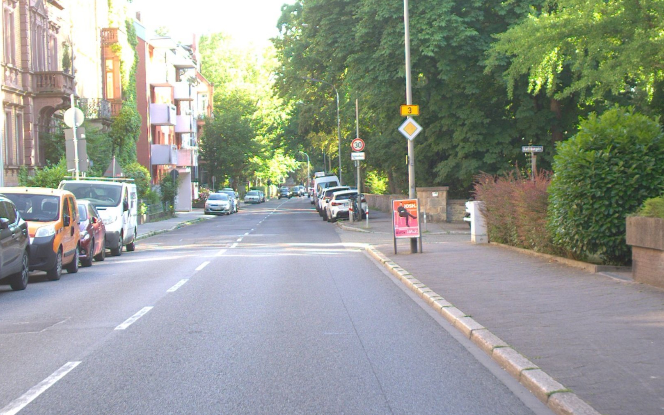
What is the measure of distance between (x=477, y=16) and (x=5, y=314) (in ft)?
126

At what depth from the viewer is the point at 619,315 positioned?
1603 centimetres

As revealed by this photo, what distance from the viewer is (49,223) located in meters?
25.9

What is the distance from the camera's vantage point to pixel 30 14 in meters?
52.4

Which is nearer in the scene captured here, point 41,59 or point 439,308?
point 439,308

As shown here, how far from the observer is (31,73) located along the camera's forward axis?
5177 centimetres

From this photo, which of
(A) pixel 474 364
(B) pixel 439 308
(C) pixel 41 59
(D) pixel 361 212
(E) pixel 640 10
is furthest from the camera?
(D) pixel 361 212

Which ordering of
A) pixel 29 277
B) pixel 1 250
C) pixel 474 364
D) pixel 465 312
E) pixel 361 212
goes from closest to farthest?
pixel 474 364 → pixel 465 312 → pixel 1 250 → pixel 29 277 → pixel 361 212

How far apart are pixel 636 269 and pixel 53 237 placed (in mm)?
10415

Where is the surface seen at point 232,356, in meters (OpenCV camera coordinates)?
(-0.91, 1.35, 12.83)

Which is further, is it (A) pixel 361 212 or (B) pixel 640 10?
(A) pixel 361 212

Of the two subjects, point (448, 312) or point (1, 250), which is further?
point (1, 250)

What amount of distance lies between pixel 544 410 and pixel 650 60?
29.4 meters

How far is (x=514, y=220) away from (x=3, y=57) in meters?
22.3

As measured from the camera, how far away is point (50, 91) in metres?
53.6

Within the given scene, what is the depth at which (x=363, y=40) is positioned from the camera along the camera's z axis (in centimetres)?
5810

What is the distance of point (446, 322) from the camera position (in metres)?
16.8

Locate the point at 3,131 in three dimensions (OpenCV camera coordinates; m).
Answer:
(-11.18, -2.58, 47.59)

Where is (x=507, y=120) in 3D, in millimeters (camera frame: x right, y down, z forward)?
(8162, -4017, 65573)

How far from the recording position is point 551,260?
26426 mm

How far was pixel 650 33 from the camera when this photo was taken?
131ft

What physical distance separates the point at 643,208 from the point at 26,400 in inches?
572

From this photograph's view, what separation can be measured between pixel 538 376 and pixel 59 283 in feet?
48.8
